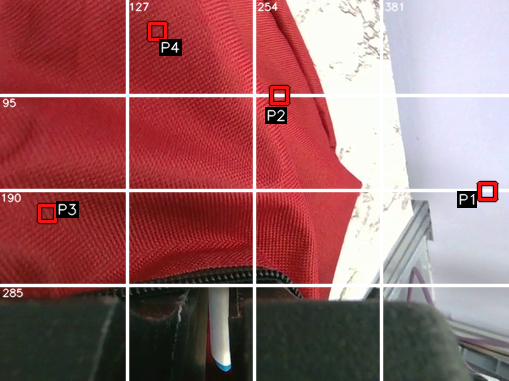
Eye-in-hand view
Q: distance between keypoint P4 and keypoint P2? 10.5 centimetres
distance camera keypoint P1 56.1 centimetres
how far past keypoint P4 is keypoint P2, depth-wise 9.5 centimetres
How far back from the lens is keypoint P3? 8.5 centimetres
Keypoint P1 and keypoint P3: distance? 63.7 centimetres
